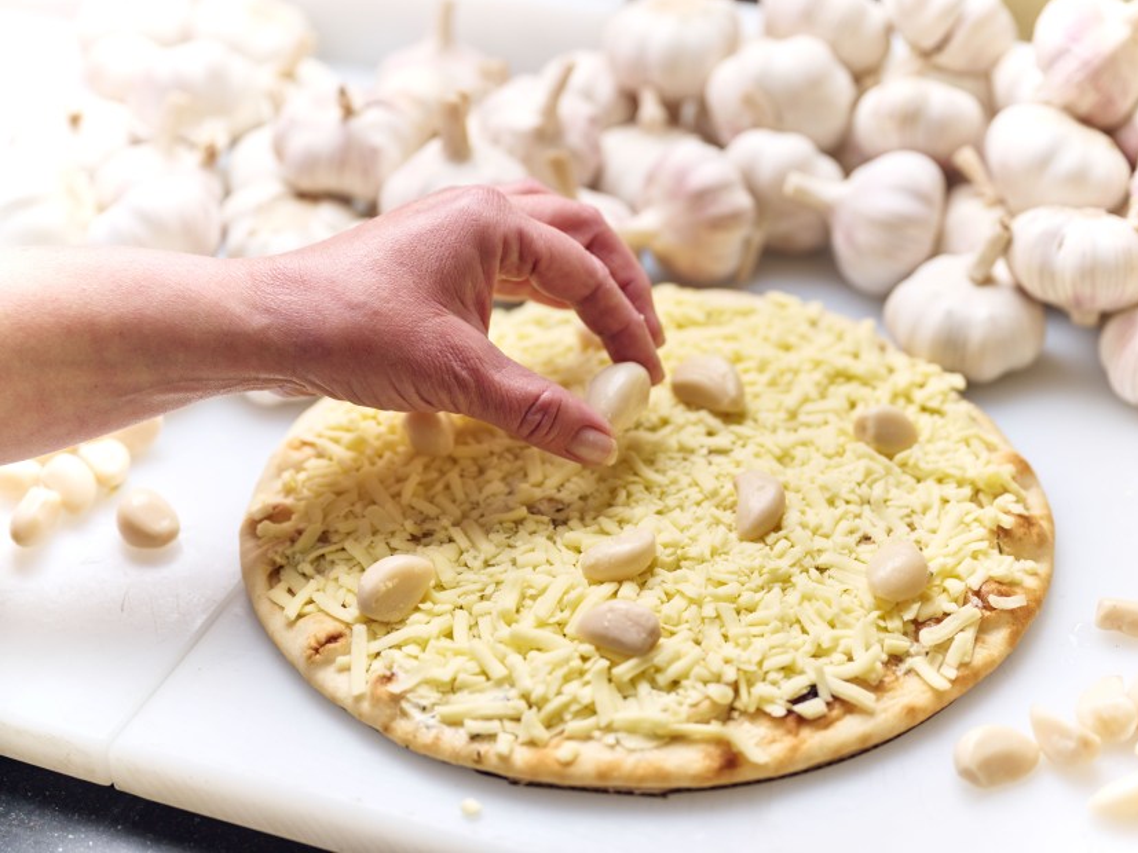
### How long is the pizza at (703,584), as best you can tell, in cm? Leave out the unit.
26.5

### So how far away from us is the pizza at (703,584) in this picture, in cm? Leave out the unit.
63.8

